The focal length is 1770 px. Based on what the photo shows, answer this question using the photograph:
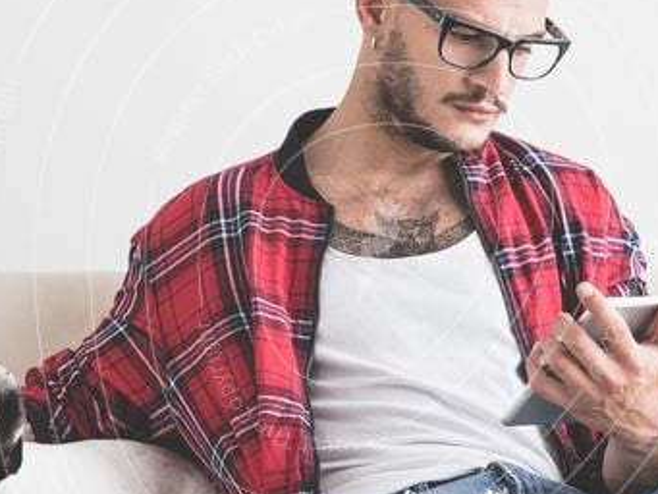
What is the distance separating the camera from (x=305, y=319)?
7.10ft

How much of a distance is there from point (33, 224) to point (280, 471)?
2.65 ft

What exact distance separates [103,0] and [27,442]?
813mm

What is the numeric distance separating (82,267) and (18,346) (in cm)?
33

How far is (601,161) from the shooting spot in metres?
2.70

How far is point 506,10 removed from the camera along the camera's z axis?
6.94 feet

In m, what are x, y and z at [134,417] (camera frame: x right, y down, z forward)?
(-0.25, 0.22, 2.25)

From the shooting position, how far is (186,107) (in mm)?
2665

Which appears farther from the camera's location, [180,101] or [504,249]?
[180,101]

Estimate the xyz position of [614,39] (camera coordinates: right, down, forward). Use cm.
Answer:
(43, -31, 268)

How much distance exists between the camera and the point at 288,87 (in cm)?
265

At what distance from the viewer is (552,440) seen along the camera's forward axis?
7.20 ft

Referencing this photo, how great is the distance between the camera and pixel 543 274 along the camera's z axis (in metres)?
2.23

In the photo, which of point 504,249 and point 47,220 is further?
point 47,220

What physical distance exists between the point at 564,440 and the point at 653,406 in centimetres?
21

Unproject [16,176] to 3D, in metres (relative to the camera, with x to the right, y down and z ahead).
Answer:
(-0.47, -0.11, 2.69)

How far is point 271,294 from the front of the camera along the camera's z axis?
7.07ft

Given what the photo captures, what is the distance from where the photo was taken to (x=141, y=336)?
2.22 m

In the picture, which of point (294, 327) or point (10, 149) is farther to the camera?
point (10, 149)

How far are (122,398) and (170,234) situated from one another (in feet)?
0.71

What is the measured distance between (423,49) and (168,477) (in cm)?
62
